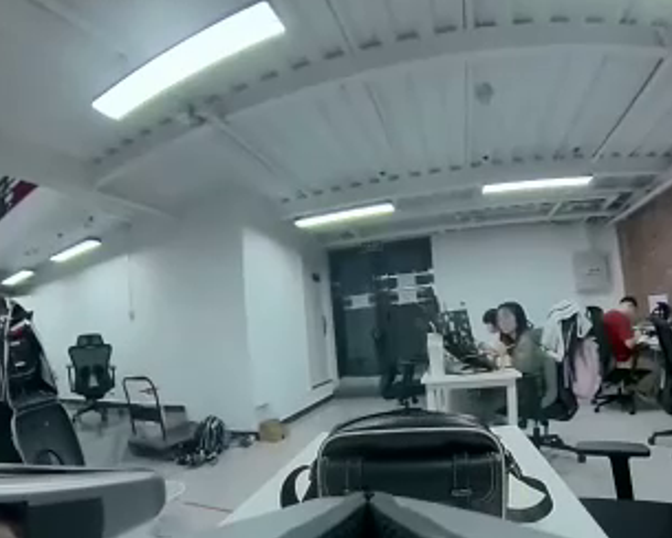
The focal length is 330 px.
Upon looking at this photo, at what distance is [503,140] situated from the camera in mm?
3077

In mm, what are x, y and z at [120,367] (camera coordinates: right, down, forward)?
(-2963, 1214, 4039)

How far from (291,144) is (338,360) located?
3328 mm

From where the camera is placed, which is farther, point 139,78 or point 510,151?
point 510,151

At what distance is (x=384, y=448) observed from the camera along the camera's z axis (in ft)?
1.237

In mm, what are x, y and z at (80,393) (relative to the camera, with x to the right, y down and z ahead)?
(-3124, 1349, 3357)

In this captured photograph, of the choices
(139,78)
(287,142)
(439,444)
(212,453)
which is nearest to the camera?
(439,444)

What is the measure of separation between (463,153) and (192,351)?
145.66 inches

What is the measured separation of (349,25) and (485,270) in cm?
374.5

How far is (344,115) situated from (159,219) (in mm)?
2779

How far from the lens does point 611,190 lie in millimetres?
3526

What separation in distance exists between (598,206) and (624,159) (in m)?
1.209

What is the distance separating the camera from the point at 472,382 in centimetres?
174.7

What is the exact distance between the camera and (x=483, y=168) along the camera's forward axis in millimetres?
3600

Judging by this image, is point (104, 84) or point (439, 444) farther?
point (104, 84)

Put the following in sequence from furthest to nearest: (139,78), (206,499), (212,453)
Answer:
(212,453) → (206,499) → (139,78)

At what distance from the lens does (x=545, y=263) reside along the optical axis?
14.196 feet

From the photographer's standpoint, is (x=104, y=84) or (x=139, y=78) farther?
(x=104, y=84)

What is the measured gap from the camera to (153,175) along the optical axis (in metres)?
3.340

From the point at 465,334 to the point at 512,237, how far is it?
336.0 centimetres

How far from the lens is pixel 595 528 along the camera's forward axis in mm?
292

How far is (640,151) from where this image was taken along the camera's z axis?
9.462 ft

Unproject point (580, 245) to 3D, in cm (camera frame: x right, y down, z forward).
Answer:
(355.1, -47.1, 420.8)
